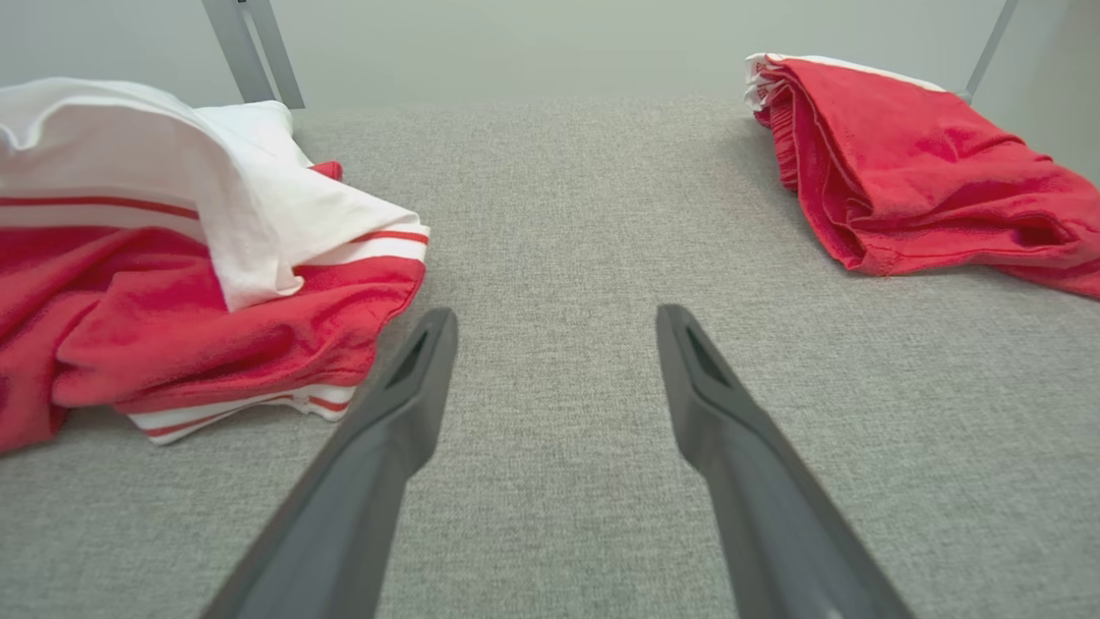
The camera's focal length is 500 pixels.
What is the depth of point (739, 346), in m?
0.195
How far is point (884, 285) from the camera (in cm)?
22.1
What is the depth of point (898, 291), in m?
0.218
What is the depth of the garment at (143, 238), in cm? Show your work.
True size ≈ 11.6 cm
Edge pixels: (125, 82), (167, 442)
Size in pixels = sqrt((167 - 125)^2 + (442 - 82)^2) = 362 px
Depth = focal length * true size / size in pixels = 500 * 11.6 / 362 = 16.0 cm
